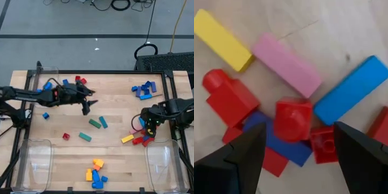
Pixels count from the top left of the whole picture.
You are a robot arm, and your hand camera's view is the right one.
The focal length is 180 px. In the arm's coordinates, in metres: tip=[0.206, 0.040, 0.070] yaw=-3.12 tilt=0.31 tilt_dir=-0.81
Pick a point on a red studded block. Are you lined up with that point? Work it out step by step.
Red studded block: pixel (292, 119)
Where the gripper would land: (304, 118)
Gap right in the picture ≈ -0.009 m
Gap up in the picture ≈ -0.001 m
Picture right, in the arm's axes = (cos(yaw), sin(yaw)) = (cos(-3.12), sin(-3.12)) = (-1.000, -0.022)
Picture up, in the arm's axes = (-sin(yaw), cos(yaw)) = (0.022, -1.000)
Move = gap right * picture right + gap up * picture up = -0.009 * (-1.000, -0.022) + (-0.001) * (0.022, -1.000) = (0.009, 0.001) m
New position = tip + move = (0.206, 0.040) + (0.009, 0.001) = (0.215, 0.041) m
Distance to move = sqrt(0.009^2 + 0.001^2) = 0.009 m
Lined up (within 0.02 m)? 0.009 < 0.02, so yes
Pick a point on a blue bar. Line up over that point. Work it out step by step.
Blue bar: pixel (352, 89)
Where the gripper would land: (304, 118)
Gap right in the picture ≈ 0.040 m
Gap up in the picture ≈ 0.020 m
Picture right, in the arm's axes = (cos(yaw), sin(yaw)) = (cos(-3.12), sin(-3.12)) = (-1.000, -0.022)
Picture up, in the arm's axes = (-sin(yaw), cos(yaw)) = (0.022, -1.000)
Move = gap right * picture right + gap up * picture up = 0.040 * (-1.000, -0.022) + 0.020 * (0.022, -1.000) = (-0.040, -0.021) m
New position = tip + move = (0.206, 0.040) + (-0.040, -0.021) = (0.166, 0.019) m
Distance to move = sqrt((-0.040)^2 + (-0.021)^2) = 0.045 m
Lined up already (within 0.02 m)? 0.045 >= 0.02, so no
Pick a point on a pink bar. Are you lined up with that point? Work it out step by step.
Pink bar: pixel (287, 65)
Where the gripper would land: (304, 118)
Gap right in the picture ≈ -0.022 m
Gap up in the picture ≈ 0.042 m
Picture right, in the arm's axes = (cos(yaw), sin(yaw)) = (cos(-3.12), sin(-3.12)) = (-1.000, -0.022)
Picture up, in the arm's axes = (-sin(yaw), cos(yaw)) = (0.022, -1.000)
Move = gap right * picture right + gap up * picture up = -0.022 * (-1.000, -0.022) + 0.042 * (0.022, -1.000) = (0.023, -0.042) m
New position = tip + move = (0.206, 0.040) + (0.023, -0.042) = (0.229, -0.002) m
Distance to move = sqrt(0.023^2 + (-0.042)^2) = 0.048 m
Lined up (within 0.02 m)? 0.048 >= 0.02, so no
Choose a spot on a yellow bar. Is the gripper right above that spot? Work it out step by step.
Yellow bar: pixel (220, 40)
Where the gripper would land: (304, 118)
Gap right in the picture ≈ -0.090 m
Gap up in the picture ≈ 0.067 m
Picture right, in the arm's axes = (cos(yaw), sin(yaw)) = (cos(-3.12), sin(-3.12)) = (-1.000, -0.022)
Picture up, in the arm's axes = (-sin(yaw), cos(yaw)) = (0.022, -1.000)
Move = gap right * picture right + gap up * picture up = -0.090 * (-1.000, -0.022) + 0.067 * (0.022, -1.000) = (0.091, -0.065) m
New position = tip + move = (0.206, 0.040) + (0.091, -0.065) = (0.297, -0.025) m
Distance to move = sqrt(0.091^2 + (-0.065)^2) = 0.112 m
Lined up (within 0.02 m)? 0.112 >= 0.02, so no
